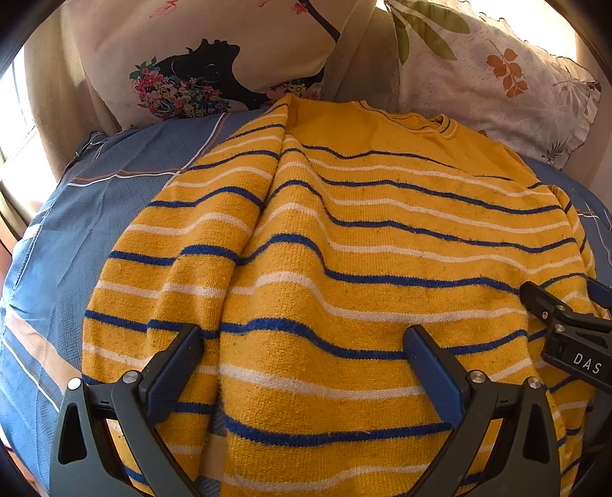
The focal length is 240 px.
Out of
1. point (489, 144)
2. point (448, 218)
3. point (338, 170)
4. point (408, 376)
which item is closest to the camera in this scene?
point (408, 376)

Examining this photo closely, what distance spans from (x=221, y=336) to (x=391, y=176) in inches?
6.38

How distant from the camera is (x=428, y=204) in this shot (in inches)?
6.09

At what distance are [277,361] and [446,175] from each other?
0.627 ft

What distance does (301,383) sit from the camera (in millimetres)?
71

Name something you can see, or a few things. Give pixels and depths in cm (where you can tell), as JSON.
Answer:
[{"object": "sweater", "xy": [344, 268], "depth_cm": 12.6}, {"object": "blue bedspread", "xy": [77, 229]}]

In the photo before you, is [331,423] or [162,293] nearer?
[331,423]

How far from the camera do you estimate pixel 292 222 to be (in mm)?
112

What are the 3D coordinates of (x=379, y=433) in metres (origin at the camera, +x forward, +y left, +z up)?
(0.077, -0.033, -0.078)

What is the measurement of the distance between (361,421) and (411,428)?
0.025m

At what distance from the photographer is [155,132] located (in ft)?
0.776

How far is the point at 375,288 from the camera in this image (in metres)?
0.118

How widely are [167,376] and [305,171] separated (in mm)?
132

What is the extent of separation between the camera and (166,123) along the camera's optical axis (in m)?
0.245

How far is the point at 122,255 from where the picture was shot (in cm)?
12.0

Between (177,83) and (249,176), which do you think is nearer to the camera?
(249,176)

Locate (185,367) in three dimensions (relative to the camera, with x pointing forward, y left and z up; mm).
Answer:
(81, 49, -46)

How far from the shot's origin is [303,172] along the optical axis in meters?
0.138
